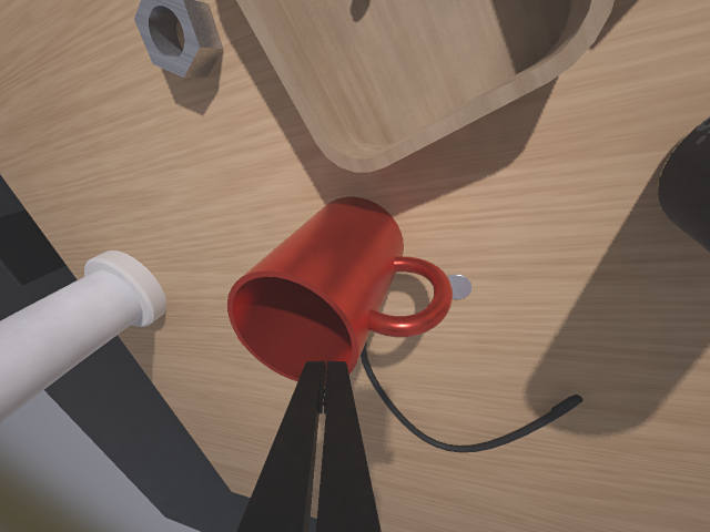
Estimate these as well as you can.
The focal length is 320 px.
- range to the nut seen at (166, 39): 19.3 cm.
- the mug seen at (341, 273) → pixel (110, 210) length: 28.5 cm.
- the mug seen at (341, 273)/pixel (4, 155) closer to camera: The mug seen at (341, 273).
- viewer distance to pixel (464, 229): 20.1 cm.
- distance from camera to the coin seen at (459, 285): 21.9 cm.
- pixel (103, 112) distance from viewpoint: 24.9 cm.
